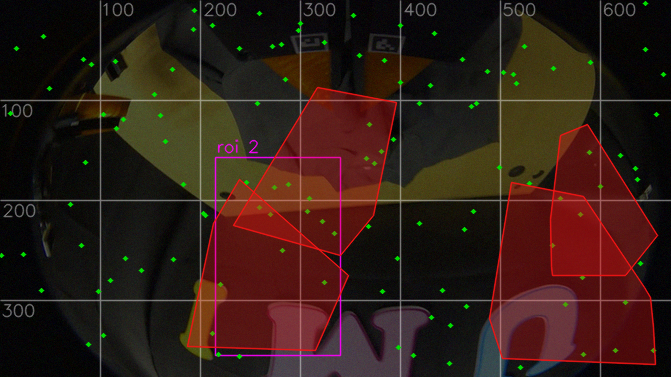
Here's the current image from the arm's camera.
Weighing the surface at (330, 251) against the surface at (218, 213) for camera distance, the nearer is the surface at (330, 251).
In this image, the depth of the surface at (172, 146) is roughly four hundred millimetres.
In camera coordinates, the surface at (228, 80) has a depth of two hundred sixty-two millimetres.
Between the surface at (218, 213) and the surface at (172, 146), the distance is three hundred ninety-eight millimetres.
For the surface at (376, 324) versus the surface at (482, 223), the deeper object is the surface at (482, 223).
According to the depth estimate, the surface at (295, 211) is six hundred thirty-two millimetres from the camera.
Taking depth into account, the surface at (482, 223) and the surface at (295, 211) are five hundred thirty-nine millimetres apart.
